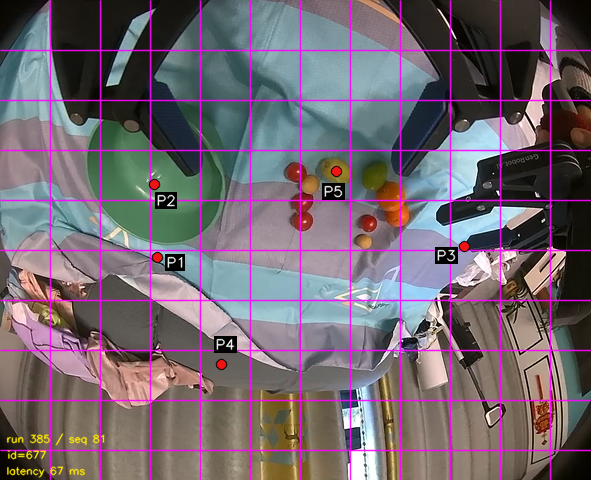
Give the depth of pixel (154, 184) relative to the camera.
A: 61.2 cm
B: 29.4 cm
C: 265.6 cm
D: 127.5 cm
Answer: B
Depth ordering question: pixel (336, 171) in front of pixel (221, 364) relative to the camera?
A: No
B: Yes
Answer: B
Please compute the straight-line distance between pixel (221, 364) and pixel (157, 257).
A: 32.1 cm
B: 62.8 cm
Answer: A
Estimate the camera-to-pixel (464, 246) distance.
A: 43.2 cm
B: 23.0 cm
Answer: A
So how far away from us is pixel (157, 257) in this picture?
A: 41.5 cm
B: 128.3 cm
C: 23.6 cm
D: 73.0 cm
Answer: A
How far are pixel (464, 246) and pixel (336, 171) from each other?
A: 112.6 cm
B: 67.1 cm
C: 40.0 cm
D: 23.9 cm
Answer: C
